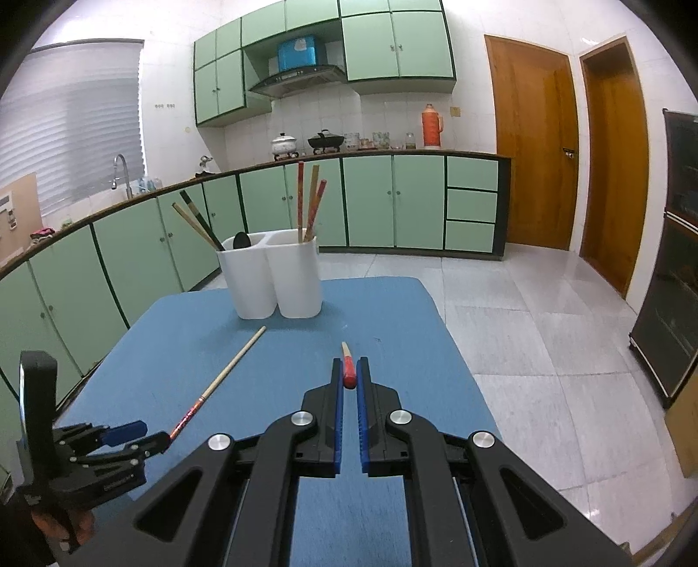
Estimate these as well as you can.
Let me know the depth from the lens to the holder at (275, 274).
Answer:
~14 in
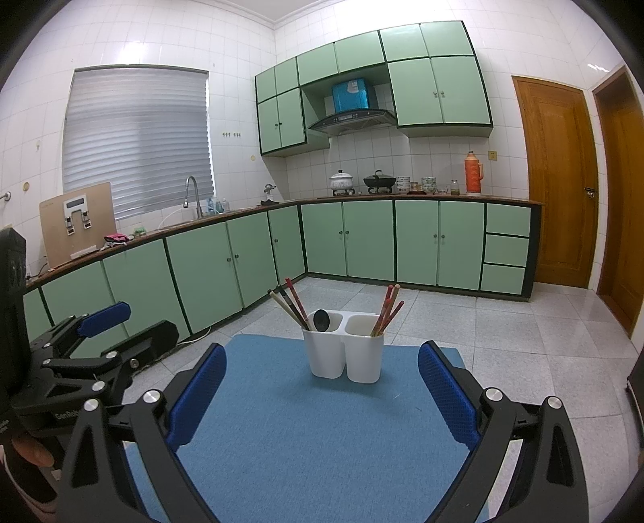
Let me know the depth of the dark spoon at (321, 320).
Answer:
~19 in
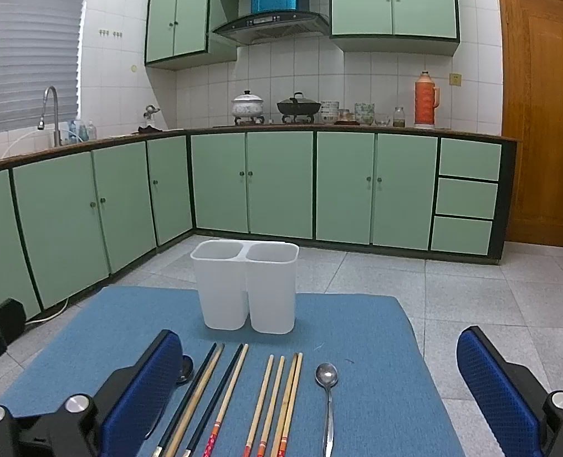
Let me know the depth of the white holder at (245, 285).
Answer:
~19 in
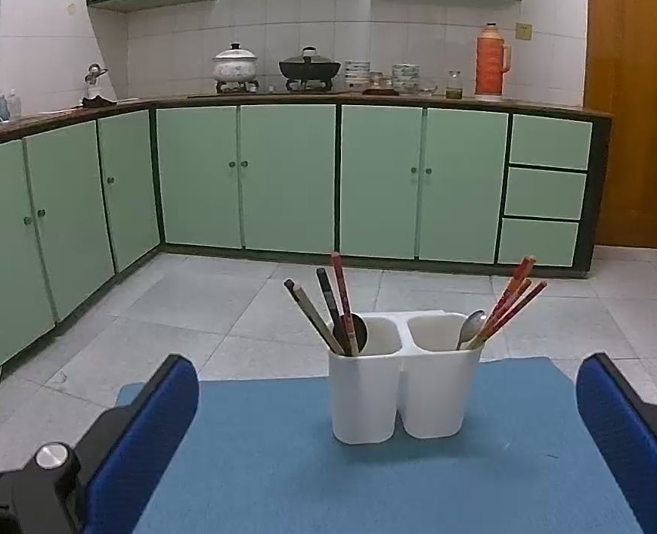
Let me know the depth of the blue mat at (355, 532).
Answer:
~14 in
